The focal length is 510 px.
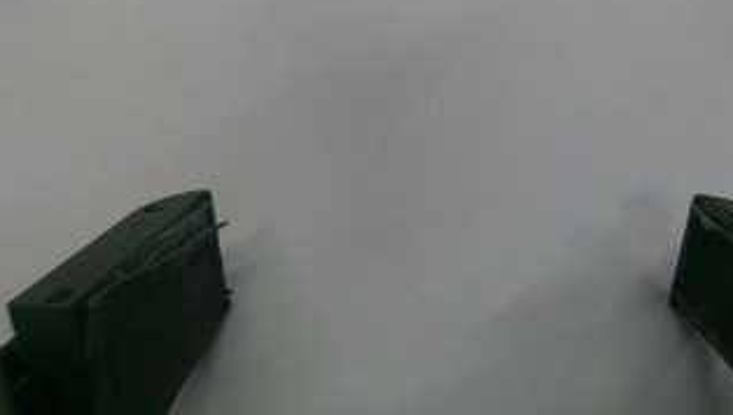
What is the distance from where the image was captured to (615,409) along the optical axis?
0.268ft

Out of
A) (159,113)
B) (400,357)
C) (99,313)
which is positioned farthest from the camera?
(159,113)

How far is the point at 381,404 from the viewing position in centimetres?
8.5

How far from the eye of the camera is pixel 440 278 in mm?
95

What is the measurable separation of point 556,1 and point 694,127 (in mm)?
48

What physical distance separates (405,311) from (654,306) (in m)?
0.05

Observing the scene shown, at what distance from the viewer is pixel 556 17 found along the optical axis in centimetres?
12.7

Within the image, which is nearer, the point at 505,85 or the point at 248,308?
the point at 248,308

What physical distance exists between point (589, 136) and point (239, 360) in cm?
8.6

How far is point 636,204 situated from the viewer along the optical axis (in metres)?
0.10

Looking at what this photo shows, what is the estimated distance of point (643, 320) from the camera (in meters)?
0.09

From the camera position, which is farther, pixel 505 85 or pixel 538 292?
pixel 505 85

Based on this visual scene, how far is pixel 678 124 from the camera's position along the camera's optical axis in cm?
11.0

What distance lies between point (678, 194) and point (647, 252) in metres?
0.02

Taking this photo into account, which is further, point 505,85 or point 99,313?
point 505,85

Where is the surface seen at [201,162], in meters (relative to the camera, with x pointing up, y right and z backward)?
(0.009, -0.034, -0.109)

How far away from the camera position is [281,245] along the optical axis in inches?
3.93

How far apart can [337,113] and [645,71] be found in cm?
7.5

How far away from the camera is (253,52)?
0.12 m

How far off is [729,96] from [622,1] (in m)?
0.04

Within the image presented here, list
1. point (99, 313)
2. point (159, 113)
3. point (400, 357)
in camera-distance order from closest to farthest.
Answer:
point (99, 313)
point (400, 357)
point (159, 113)

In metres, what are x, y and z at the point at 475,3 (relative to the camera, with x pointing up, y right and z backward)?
(0.053, 0.028, -0.130)

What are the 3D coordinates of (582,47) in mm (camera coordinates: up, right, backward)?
(40, 53, -122)
